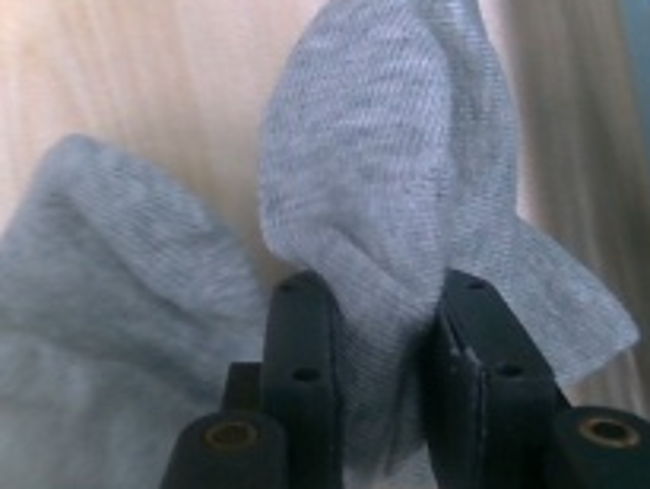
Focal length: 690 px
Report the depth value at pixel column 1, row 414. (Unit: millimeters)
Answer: 124 mm
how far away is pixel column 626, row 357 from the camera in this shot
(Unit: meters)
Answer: 0.170 m
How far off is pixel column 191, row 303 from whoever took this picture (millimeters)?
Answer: 149 mm
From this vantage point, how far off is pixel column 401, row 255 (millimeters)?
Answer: 96 mm
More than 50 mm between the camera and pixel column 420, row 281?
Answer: Yep
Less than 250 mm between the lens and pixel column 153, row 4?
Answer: Yep
